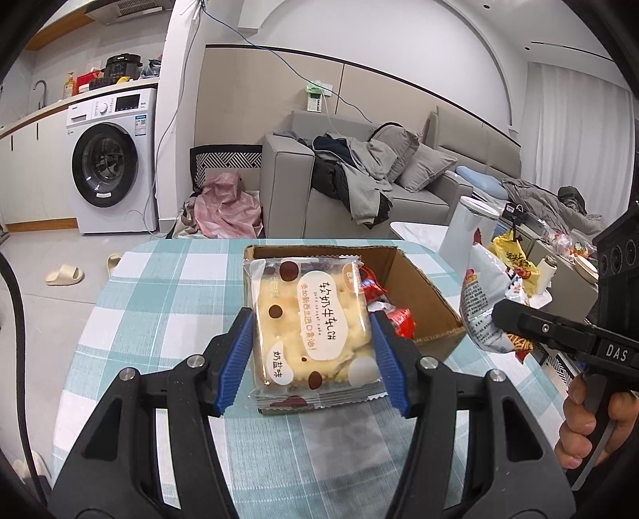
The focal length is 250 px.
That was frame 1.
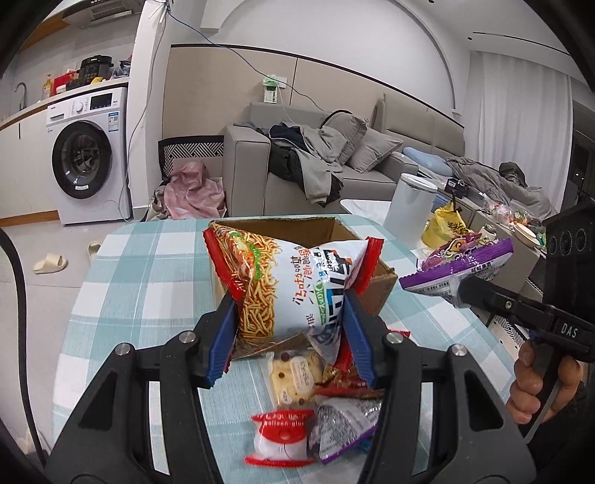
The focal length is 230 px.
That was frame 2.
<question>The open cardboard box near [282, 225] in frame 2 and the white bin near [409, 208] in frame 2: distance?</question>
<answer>2.1 feet.</answer>
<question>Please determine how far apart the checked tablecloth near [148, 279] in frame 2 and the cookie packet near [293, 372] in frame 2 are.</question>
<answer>1.1 feet.</answer>
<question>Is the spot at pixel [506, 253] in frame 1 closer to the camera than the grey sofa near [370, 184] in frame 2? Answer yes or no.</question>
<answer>Yes.</answer>
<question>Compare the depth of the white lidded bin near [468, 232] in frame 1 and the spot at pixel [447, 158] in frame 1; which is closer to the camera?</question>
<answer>The white lidded bin near [468, 232] in frame 1.</answer>
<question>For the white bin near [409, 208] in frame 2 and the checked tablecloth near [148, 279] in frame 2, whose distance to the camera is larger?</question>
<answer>The white bin.</answer>
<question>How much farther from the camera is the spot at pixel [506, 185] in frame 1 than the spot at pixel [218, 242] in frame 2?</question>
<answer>6.8 feet.</answer>
